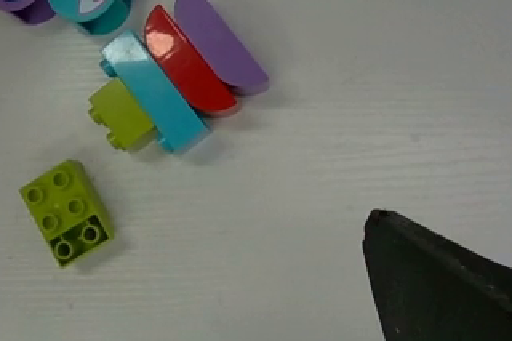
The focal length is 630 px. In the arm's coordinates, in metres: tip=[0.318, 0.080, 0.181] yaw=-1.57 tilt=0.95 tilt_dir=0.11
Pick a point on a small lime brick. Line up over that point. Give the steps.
Small lime brick: at (61, 200)
Spot straight below the gripper: (227, 207)
Gap right in the picture ≈ -0.083 m
Gap up in the picture ≈ 0.004 m
Picture right, in the arm's axes = (cos(yaw), sin(yaw)) = (cos(-1.57), sin(-1.57)) = (0.001, -1.000)
Picture up, in the arm's axes = (-sin(yaw), cos(yaw)) = (1.000, 0.001)
Move = gap right × picture right + gap up × picture up = -0.083 × (0.001, -1.000) + 0.004 × (1.000, 0.001) = (0.004, 0.083) m
Target = tip + move = (0.318, 0.080) + (0.004, 0.083) = (0.322, 0.163) m
Length of the move = √(0.004² + 0.083²) = 0.083 m
Already lined up (within 0.02 m)? 0.083 ≥ 0.02, so no
